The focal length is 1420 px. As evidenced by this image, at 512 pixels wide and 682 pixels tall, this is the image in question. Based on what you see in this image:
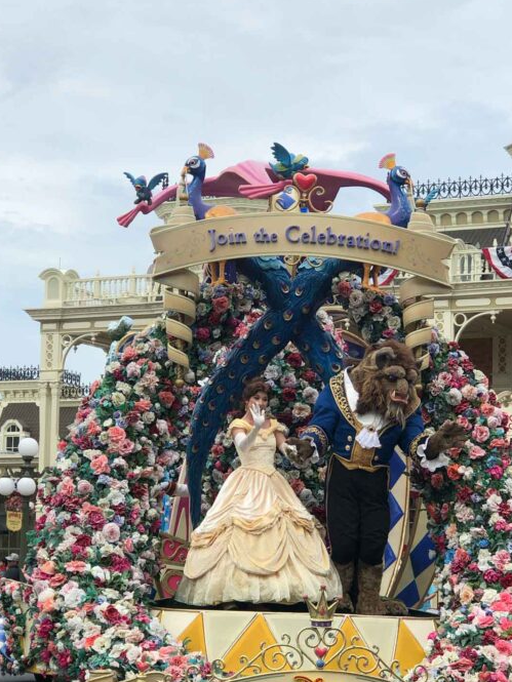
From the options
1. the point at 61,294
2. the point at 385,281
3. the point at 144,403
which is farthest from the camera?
the point at 61,294

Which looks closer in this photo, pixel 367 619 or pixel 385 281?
pixel 367 619

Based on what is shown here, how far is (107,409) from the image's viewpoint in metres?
9.31

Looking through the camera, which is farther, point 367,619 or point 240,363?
point 240,363

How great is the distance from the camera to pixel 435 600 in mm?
9562

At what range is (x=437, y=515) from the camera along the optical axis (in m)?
9.61

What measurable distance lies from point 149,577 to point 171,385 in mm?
1327

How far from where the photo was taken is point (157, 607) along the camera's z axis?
29.2 ft

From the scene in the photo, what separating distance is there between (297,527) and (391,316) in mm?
1775

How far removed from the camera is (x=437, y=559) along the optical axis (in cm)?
965

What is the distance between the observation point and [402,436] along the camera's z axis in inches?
367

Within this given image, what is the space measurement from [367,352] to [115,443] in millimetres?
1764

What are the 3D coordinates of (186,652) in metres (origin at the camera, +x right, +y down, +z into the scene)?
(-0.41, 1.82, 8.26)

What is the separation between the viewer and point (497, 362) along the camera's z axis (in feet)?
101

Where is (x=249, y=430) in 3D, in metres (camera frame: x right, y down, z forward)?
(-0.04, 0.61, 9.75)

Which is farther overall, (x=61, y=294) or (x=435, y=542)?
(x=61, y=294)

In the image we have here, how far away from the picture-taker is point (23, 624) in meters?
14.4

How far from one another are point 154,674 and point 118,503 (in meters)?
1.62

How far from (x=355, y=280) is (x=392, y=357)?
1274mm

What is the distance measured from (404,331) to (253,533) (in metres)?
1.86

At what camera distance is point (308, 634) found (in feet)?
25.9

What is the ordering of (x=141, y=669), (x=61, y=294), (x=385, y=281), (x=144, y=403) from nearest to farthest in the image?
(x=141, y=669), (x=144, y=403), (x=385, y=281), (x=61, y=294)

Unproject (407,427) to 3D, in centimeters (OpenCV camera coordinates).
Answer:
(100, 57, 935)
